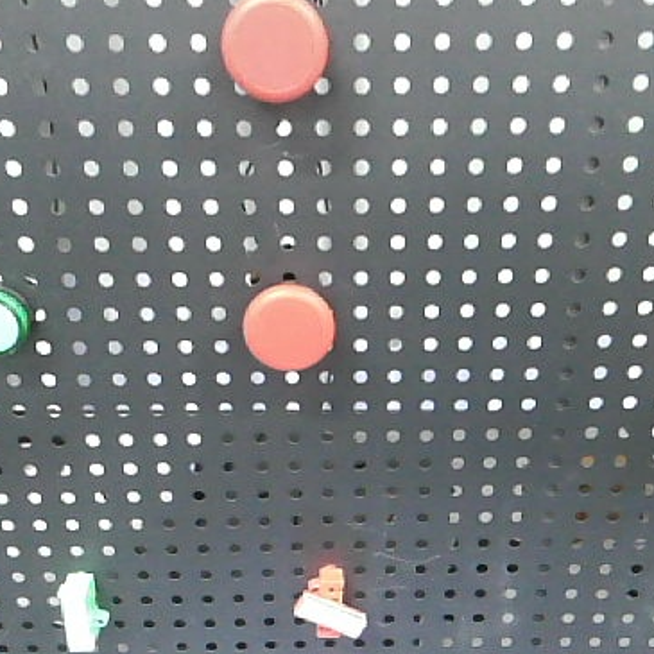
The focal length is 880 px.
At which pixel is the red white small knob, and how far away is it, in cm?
(323, 604), 44.8 cm
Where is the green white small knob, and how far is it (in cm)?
(85, 617), 44.4 cm
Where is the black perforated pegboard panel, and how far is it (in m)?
(187, 407), 0.410 m
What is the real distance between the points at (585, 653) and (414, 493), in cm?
14.0
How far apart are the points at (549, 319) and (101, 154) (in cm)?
20.4
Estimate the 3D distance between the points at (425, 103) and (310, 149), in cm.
5.0
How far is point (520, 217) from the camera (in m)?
0.375
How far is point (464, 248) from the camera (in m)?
0.380
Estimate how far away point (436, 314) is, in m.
0.394
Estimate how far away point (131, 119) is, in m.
0.356
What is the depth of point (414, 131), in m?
0.361
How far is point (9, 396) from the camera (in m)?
0.410
